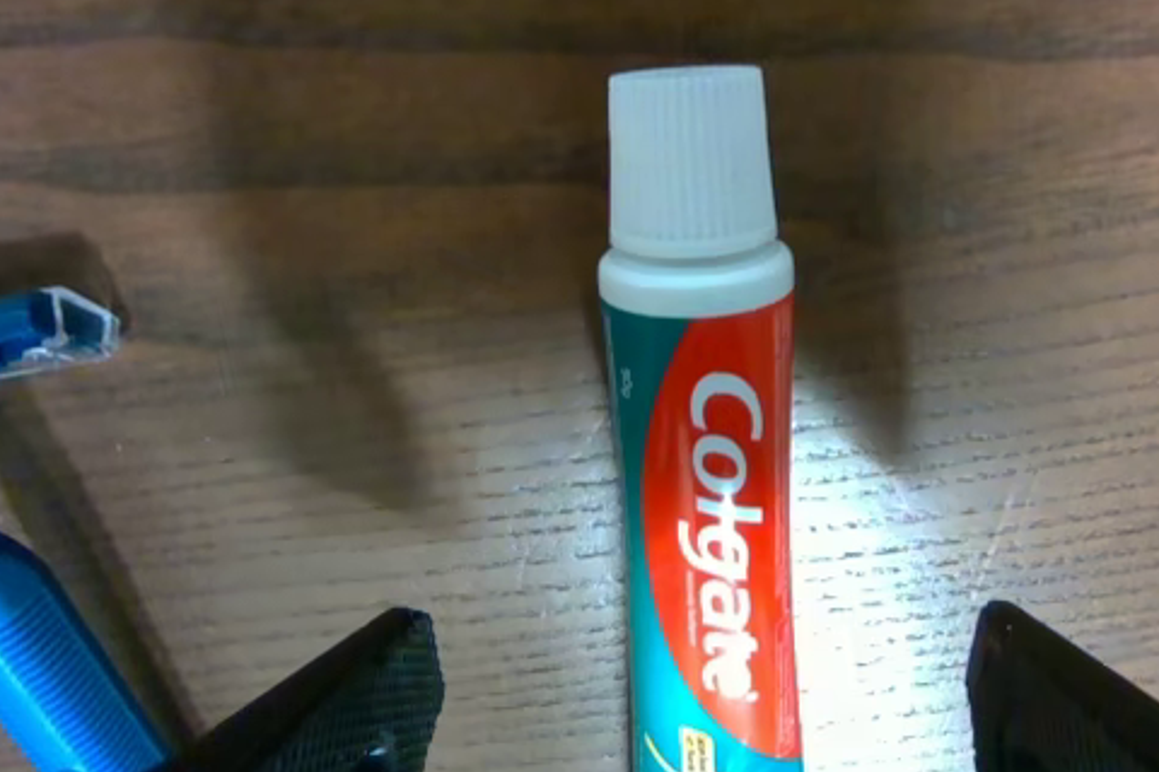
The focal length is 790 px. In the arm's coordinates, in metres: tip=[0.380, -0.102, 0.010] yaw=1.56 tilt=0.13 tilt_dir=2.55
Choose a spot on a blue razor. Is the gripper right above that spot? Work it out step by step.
Blue razor: pixel (6, 563)
Going straight down, the gripper lands at: (675, 632)
Error right in the image ≈ -0.081 m
Error up in the image ≈ 0.009 m
Image right, in the arm's axes = (cos(yaw), sin(yaw)) = (cos(1.56), sin(1.56)) = (0.011, 1.000)
Image up, in the arm's axes = (-sin(yaw), cos(yaw)) = (-1.000, 0.011)
Move = error right · image right + error up · image up = -0.081 · (0.011, 1.000) + 0.009 · (-1.000, 0.011) = (-0.010, -0.081) m
Goal = tip + move = (0.380, -0.102) + (-0.010, -0.081) = (0.370, -0.183) m
Distance to move = √((-0.010)² + (-0.081)²) = 0.082 m
Lined up (within 0.02 m)? 0.082 ≥ 0.02, so no
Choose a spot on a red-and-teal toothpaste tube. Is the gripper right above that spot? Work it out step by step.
Red-and-teal toothpaste tube: pixel (708, 534)
Going straight down, the gripper lands at: (675, 632)
Error right in the image ≈ 0.004 m
Error up in the image ≈ 0.015 m
Image right, in the arm's axes = (cos(yaw), sin(yaw)) = (cos(1.56), sin(1.56)) = (0.011, 1.000)
Image up, in the arm's axes = (-sin(yaw), cos(yaw)) = (-1.000, 0.011)
Move = error right · image right + error up · image up = 0.004 · (0.011, 1.000) + 0.015 · (-1.000, 0.011) = (-0.015, 0.004) m
Goal = tip + move = (0.380, -0.102) + (-0.015, 0.004) = (0.365, -0.098) m
Distance to move = √((-0.015)² + 0.004²) = 0.016 m
Lined up (within 0.02 m)? 0.016 < 0.02, so yes
